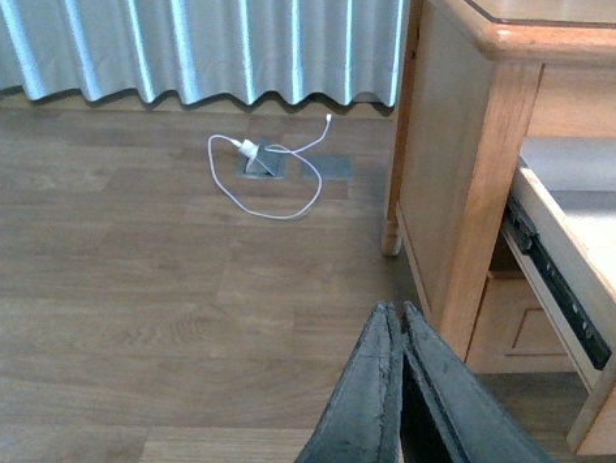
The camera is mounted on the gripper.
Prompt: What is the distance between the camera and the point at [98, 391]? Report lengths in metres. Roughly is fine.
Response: about 0.7 m

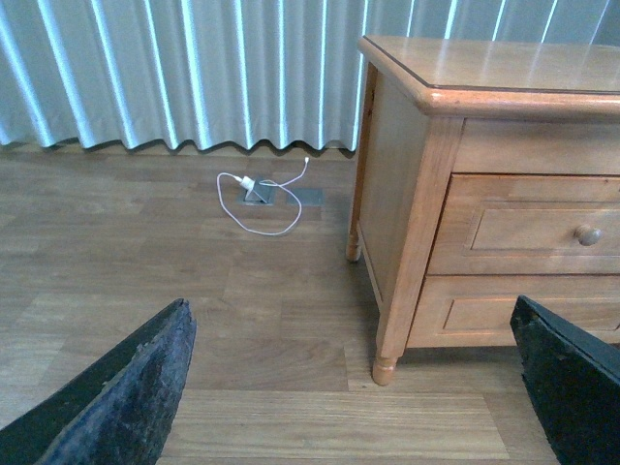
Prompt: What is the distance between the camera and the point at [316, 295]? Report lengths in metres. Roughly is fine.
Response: about 0.9 m

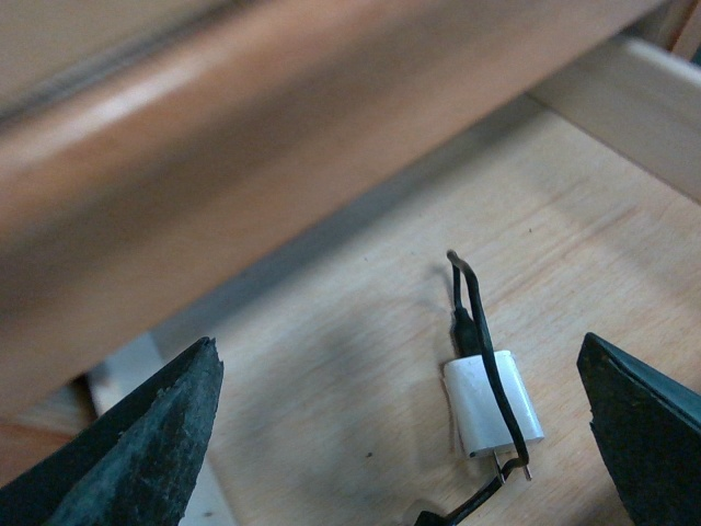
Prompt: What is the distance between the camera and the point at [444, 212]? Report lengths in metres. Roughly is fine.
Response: about 0.3 m

